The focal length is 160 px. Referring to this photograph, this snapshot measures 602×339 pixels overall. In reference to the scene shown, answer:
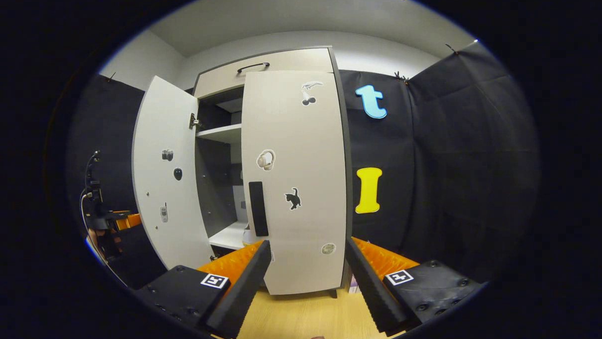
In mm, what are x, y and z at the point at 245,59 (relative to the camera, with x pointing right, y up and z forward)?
(-203, 454, 422)

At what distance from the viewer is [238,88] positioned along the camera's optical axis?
432mm

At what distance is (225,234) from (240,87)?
0.625m

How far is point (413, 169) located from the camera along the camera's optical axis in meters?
0.920

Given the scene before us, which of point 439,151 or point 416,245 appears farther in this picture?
point 416,245

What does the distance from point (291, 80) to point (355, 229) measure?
989 millimetres

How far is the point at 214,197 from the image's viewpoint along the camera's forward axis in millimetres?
576

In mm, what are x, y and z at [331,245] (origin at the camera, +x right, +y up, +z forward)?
(86, -247, 402)

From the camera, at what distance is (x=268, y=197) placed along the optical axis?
0.397 metres

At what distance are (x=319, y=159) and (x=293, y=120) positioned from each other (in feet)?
0.435

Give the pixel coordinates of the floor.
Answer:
(302, 315)

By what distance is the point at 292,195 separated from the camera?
399 millimetres

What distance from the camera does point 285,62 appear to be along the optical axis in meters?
0.409

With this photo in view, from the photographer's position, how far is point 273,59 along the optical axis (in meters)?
0.413

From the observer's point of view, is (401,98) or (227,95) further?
(401,98)

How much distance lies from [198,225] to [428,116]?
4.522ft

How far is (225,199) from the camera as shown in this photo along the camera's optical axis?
2.175ft

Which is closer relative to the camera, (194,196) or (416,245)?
(194,196)
